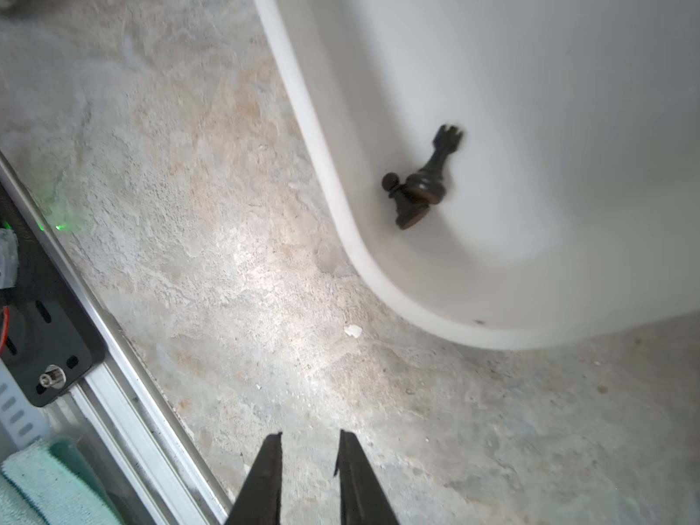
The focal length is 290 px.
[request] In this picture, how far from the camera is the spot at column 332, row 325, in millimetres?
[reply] The camera is separated from the spot at column 332, row 325 by 160 millimetres.
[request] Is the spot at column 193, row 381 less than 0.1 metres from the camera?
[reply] no
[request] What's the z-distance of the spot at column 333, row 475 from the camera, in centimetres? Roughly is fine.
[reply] In this image, the depth of the spot at column 333, row 475 is roughly 17 centimetres.
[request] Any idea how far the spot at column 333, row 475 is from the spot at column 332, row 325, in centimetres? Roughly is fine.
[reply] Measured in 3D, the distance from the spot at column 333, row 475 to the spot at column 332, row 325 is 9 centimetres.
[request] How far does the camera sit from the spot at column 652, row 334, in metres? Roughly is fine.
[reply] The spot at column 652, row 334 is at a depth of 0.15 metres.
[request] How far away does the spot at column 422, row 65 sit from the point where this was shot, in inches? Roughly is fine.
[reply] Seen from the camera, the spot at column 422, row 65 lies at a depth of 6 inches.
